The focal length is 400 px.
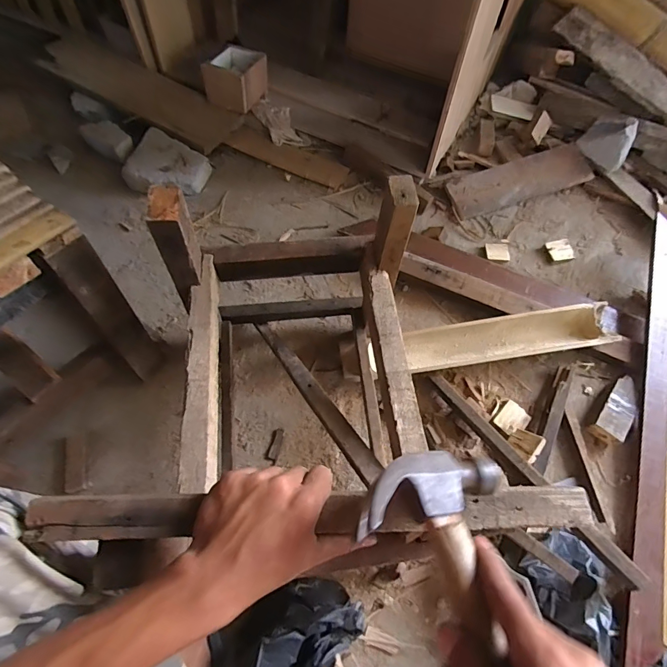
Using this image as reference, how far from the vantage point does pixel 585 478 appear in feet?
2.533

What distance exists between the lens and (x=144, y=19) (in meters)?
1.216

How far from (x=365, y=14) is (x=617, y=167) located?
2.836ft

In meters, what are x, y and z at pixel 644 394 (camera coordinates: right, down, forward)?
(0.634, 0.124, 0.816)

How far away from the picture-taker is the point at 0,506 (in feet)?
1.063

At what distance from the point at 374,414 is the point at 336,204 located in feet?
2.087

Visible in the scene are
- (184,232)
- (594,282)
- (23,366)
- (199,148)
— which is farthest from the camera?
(199,148)

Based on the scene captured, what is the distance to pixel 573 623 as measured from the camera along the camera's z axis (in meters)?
0.623

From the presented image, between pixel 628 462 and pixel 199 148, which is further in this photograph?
pixel 199 148

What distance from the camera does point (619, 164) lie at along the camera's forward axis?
3.638ft

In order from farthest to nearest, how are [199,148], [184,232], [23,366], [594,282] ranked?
[199,148], [594,282], [23,366], [184,232]

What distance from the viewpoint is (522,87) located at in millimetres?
1275

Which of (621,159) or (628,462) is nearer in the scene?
(628,462)

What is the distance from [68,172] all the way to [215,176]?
0.418 meters

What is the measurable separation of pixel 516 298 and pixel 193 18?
1369 millimetres

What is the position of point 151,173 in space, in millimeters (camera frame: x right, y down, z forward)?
(-490, -430, 1079)

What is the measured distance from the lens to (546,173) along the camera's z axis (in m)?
1.135

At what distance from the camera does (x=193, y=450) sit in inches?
20.09

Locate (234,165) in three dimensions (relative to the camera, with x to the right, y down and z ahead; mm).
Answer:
(-291, -496, 1180)

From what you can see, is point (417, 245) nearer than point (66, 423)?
No

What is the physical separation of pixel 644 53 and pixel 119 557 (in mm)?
1648

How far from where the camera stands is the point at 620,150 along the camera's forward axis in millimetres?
1080

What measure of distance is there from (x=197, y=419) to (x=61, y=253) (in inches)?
11.61
